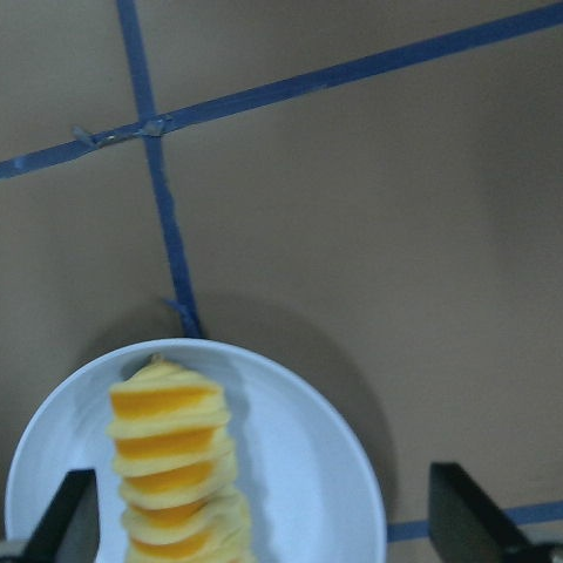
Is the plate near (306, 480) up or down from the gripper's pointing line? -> down
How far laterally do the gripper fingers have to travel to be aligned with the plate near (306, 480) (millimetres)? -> 34 right
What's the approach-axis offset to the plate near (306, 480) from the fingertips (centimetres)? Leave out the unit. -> 12.4
